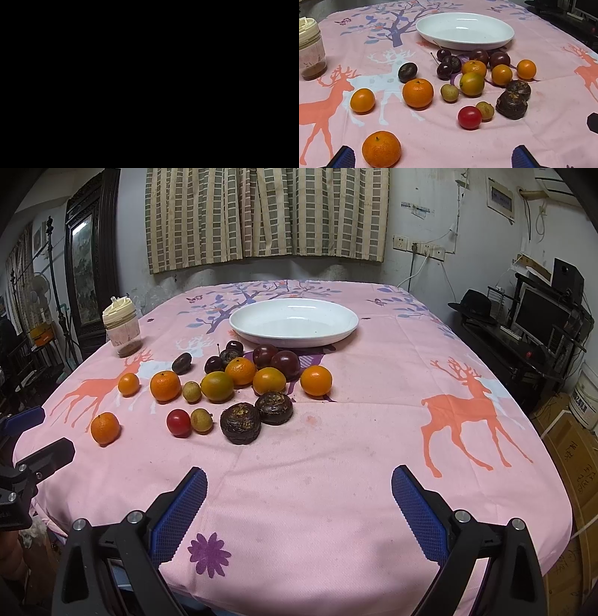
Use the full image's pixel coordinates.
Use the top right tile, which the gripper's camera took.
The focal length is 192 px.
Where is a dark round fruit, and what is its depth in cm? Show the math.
Pixel: (407, 72)
Edge pixels: (398, 76), (417, 66)
Size in the image = √((417 - 398)² + (76 - 66)²) = 21 px
Physical size ≈ 3.7 cm
Depth = focal length · physical size / size in the image = 192 · 3.7 / 21 = 33.8 cm
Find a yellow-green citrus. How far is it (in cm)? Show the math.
Pixel: (471, 84)
Edge pixels: (458, 84), (484, 84)
Size in the image = 484 - 458 = 26 px
Physical size ≈ 4.0 cm
Depth = focal length · physical size / size in the image = 192 · 4.0 / 26 = 29.5 cm
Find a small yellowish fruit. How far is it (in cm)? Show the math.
Pixel: (485, 110)
Edge pixels: (481, 101), (490, 120)
Size in the image = √((490 - 481)² + (120 - 101)²) = 21 px
Physical size ≈ 2.9 cm
Depth = focal length · physical size / size in the image = 192 · 2.9 / 21 = 26.5 cm
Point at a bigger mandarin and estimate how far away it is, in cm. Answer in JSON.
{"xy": [418, 92], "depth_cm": 26.8}
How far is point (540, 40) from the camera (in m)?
0.473
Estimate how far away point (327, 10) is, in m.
1.131
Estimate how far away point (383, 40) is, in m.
0.481
